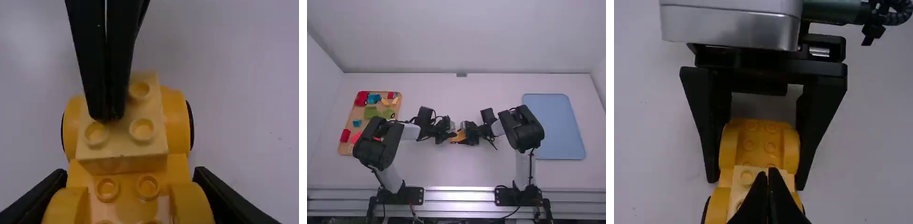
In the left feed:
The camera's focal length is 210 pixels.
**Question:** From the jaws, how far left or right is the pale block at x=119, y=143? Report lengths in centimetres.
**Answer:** left by 0.5

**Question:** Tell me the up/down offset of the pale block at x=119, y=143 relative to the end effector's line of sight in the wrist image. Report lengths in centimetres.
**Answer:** up by 2.8

